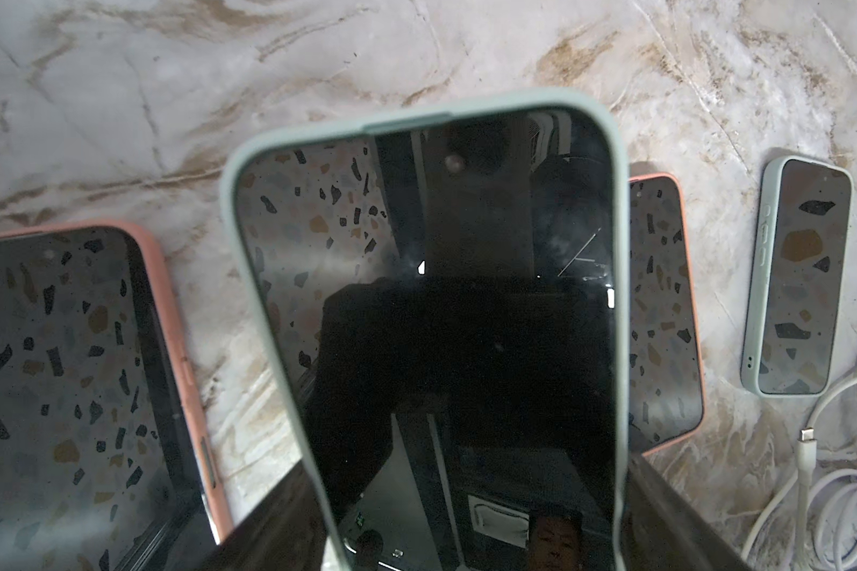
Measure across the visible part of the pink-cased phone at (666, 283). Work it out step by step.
Actual size ~ 14.9 cm
Opposite edges: (666, 173), (666, 446)
Apparent size = 446 - 173 = 273 px
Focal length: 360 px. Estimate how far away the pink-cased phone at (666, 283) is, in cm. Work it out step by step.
Depth = focal length * actual size / apparent size = 360 * 14.9 / 273 = 19.6 cm
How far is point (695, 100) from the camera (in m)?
0.224
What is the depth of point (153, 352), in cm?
13.9
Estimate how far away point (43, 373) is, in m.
0.130
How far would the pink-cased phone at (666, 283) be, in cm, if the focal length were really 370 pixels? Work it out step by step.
Depth = focal length * actual size / apparent size = 370 * 14.9 / 273 = 20.2 cm
